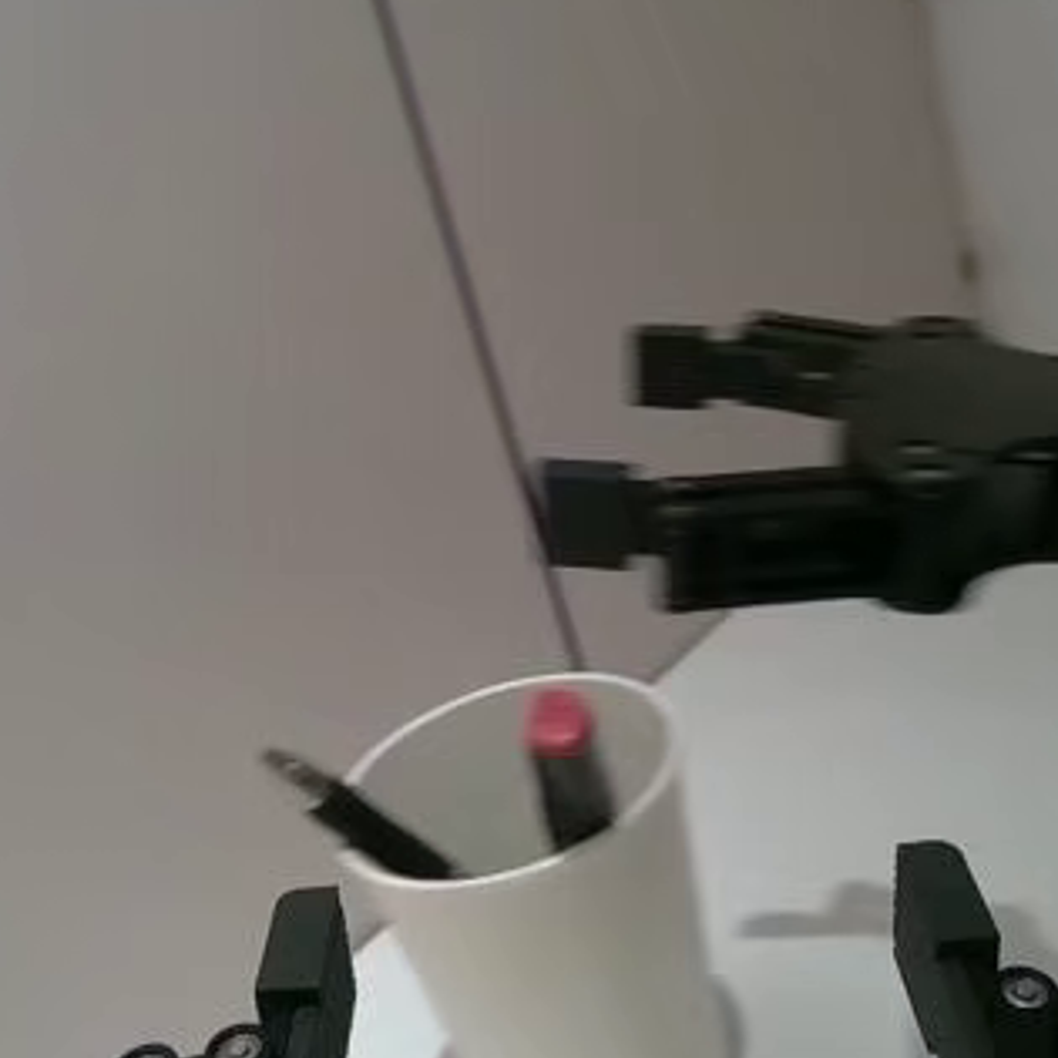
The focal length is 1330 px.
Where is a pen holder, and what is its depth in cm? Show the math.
Position in the image: (559, 962)
Endpoints: (410, 957), (695, 911)
Size in pixels = sqrt((695 - 410)**2 + (957 - 911)**2) = 289 px
Real size ~ 6.9 cm
Depth = focal length * real size / size in pixels = 1330 * 6.9 / 289 = 31.8 cm
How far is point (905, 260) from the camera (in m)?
0.740
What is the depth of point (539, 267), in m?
0.526
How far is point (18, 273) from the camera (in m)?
0.368
